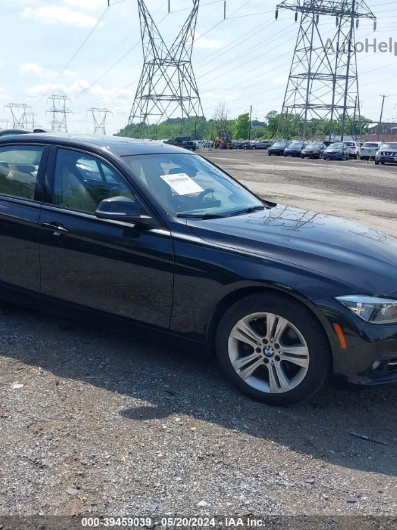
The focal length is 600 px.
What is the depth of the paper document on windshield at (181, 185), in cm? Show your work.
Edges: (160, 177), (203, 190)
True span ≈ 36.4 cm
Span in pixels = sqrt((203 - 160)^2 + (190 - 177)^2) = 45 px
Distance from the camera = focal length * true span / span in pixels = 600 * 36.4 / 45 = 485.3 cm
